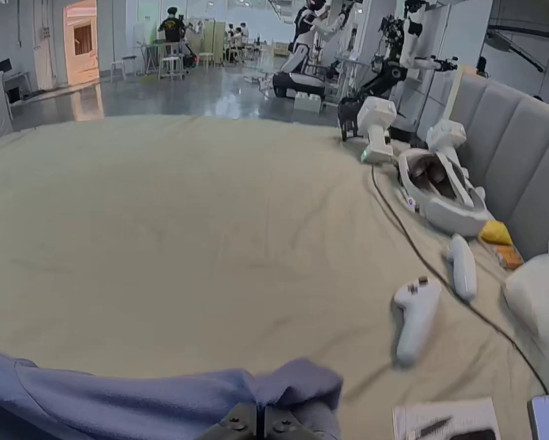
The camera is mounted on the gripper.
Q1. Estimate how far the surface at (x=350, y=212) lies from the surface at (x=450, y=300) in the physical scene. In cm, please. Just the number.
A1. 24

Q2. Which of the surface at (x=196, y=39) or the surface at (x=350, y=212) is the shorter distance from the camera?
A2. surface at (x=350, y=212)

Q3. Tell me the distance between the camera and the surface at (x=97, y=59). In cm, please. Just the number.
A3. 514

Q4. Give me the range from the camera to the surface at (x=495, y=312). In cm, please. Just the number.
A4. 36

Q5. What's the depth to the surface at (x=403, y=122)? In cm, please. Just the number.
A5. 236

